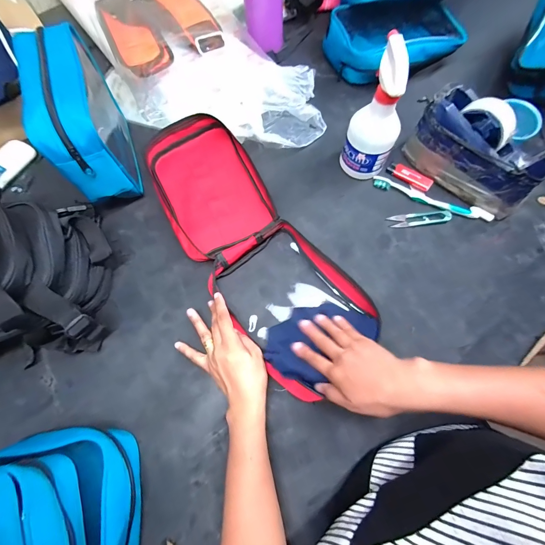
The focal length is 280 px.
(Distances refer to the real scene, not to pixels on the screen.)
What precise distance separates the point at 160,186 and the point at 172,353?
0.969 ft

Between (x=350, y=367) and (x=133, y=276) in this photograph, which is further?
(x=133, y=276)

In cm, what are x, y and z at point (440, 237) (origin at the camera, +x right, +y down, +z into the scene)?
(28.0, -5.9, 46.1)

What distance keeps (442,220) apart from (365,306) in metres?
0.21

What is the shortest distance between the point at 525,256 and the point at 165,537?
0.65 meters

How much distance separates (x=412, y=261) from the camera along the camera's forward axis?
44.8 centimetres

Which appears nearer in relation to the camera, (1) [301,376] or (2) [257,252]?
(1) [301,376]

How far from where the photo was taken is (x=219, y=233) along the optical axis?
47.5cm

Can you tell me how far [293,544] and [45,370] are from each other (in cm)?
40.8

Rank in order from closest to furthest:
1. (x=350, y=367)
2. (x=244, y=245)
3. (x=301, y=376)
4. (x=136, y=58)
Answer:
(x=350, y=367), (x=301, y=376), (x=244, y=245), (x=136, y=58)

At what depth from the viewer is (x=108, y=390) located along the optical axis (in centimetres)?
39.8

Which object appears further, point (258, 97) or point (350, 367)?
point (258, 97)

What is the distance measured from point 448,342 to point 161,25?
75.9cm

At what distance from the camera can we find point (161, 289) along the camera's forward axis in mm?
450

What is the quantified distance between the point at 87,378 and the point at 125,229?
0.797 ft

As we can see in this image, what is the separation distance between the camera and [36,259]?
35.7cm

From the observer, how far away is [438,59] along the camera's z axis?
557 millimetres

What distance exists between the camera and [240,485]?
0.31 metres

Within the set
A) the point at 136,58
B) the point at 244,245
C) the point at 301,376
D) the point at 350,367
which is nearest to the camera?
the point at 350,367

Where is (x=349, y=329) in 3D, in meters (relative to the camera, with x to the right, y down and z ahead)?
(0.108, 0.079, 0.389)

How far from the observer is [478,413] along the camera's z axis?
0.26m

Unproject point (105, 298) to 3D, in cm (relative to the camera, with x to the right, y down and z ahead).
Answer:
(-26.5, 4.2, 43.9)

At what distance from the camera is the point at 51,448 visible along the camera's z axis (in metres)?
0.31
